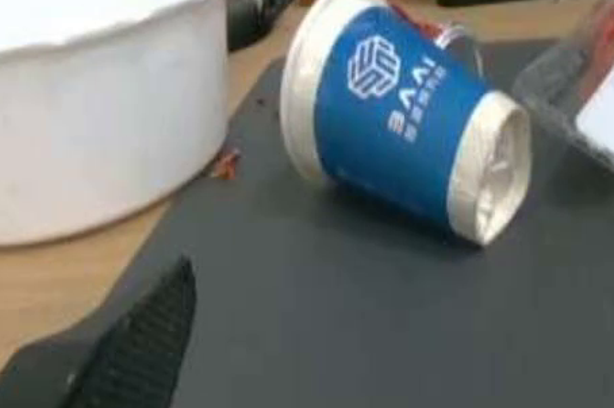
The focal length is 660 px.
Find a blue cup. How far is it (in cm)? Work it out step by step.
Location: (406, 108)
Edge pixels: (288, 52), (526, 193)
Size in pixels = √((526 - 288)² + (193 - 52)²) = 277 px
Real size ≈ 13.7 cm
Depth = focal length × real size / size in pixels = 660 × 13.7 / 277 = 32.6 cm
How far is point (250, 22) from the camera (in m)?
0.67
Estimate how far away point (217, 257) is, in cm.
34.9
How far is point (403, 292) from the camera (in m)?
0.31
